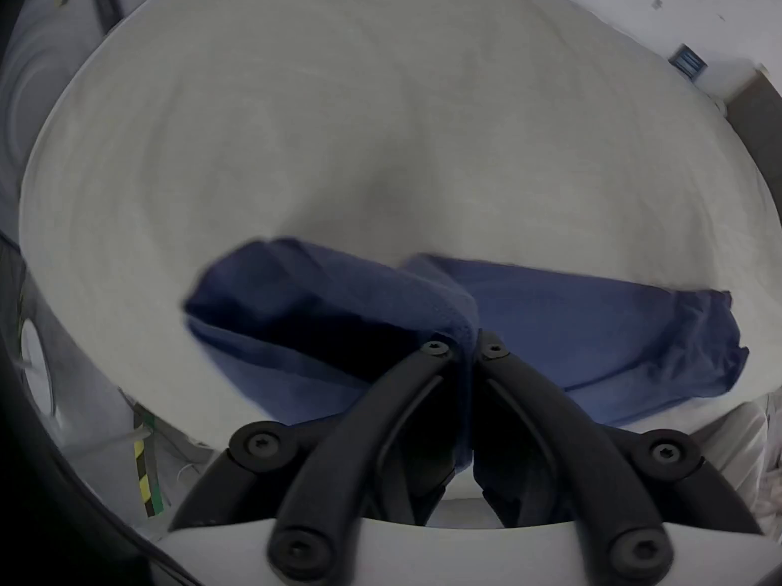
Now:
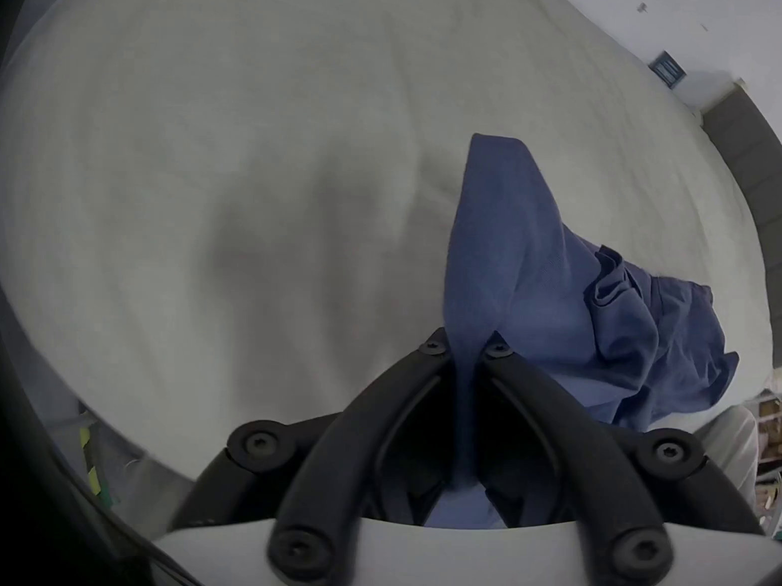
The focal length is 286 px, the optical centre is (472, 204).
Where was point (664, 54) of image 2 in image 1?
[684, 47]
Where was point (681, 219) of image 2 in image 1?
[688, 226]
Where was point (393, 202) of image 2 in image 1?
[410, 246]
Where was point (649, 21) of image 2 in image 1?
[666, 16]
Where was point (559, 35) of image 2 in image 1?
[565, 51]
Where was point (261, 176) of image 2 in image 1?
[313, 234]
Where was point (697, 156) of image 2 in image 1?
[717, 153]
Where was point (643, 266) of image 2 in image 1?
[636, 278]
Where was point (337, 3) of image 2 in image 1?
[352, 67]
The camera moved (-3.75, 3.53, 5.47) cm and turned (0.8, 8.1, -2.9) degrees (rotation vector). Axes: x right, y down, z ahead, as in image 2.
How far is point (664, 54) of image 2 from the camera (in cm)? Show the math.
Match in image 1: (684, 47)
Lens distortion: too large to triangulate
Depth by eye ≈ 93.2 cm
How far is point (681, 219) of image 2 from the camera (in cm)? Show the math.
Match in image 1: (688, 226)
Lens distortion: too large to triangulate
Depth by eye ≈ 39.3 cm
